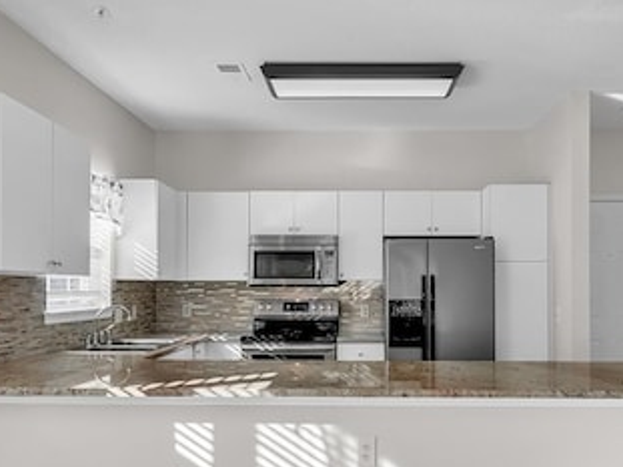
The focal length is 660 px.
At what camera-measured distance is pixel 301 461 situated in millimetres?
2467

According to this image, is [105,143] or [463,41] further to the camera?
[105,143]

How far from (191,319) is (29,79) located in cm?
260

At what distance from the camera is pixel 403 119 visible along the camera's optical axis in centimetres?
516

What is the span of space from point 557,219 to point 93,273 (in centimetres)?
323

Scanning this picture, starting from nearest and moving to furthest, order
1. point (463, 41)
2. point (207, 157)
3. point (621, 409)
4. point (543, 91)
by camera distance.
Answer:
point (621, 409) < point (463, 41) < point (543, 91) < point (207, 157)

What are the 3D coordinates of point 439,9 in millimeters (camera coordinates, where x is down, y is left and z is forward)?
(-1034, -598, 3135)

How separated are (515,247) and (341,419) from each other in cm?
275

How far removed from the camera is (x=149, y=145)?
5511 mm

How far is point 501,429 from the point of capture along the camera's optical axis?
2.44m

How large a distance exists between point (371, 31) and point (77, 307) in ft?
7.94

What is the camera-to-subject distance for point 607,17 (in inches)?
126

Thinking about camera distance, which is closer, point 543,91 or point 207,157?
point 543,91

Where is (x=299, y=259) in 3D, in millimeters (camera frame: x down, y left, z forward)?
(209, 90, 5127)

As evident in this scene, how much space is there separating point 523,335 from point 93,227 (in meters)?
3.08

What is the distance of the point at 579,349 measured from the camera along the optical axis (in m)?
4.20

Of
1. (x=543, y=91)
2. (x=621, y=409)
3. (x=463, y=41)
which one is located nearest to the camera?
(x=621, y=409)

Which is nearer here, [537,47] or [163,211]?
[537,47]

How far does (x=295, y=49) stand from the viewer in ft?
12.0

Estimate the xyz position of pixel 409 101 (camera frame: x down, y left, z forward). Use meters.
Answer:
(-0.91, -0.69, 4.66)

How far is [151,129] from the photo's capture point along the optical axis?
5.56m

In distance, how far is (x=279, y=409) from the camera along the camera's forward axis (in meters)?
2.49

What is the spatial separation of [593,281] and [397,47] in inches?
117
